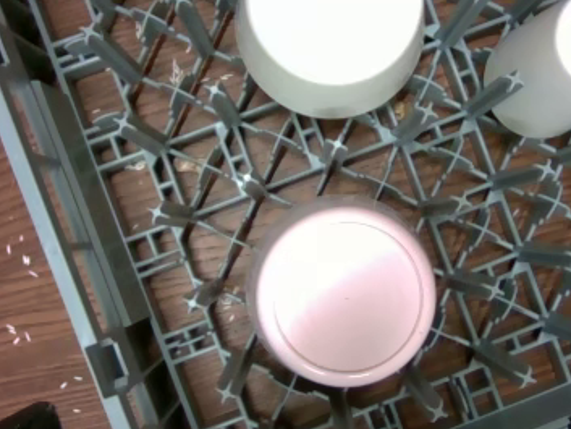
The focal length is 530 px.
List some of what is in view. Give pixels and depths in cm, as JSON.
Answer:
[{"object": "grey dish rack", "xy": [76, 259], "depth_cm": 30.7}]

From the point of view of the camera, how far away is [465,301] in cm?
36.0

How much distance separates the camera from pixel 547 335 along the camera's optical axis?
0.354m

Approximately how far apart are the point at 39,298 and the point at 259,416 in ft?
0.588

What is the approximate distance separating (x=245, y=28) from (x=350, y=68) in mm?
63

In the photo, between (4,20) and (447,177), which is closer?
(4,20)

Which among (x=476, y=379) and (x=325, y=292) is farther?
(x=476, y=379)

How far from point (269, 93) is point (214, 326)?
161mm

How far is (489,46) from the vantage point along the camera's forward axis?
1.205 feet

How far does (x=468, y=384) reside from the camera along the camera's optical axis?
0.358m

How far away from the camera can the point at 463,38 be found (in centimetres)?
36.5

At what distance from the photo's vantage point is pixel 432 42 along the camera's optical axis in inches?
14.19

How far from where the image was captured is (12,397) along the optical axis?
38.0 cm

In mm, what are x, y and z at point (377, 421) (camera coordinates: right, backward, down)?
(65, -359, 145)

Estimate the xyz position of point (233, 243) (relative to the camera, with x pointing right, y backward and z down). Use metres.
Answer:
(-0.035, -0.369, 0.021)

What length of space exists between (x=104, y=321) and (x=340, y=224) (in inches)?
6.48

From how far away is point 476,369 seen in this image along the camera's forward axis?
1.171 feet

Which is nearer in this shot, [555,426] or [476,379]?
[555,426]
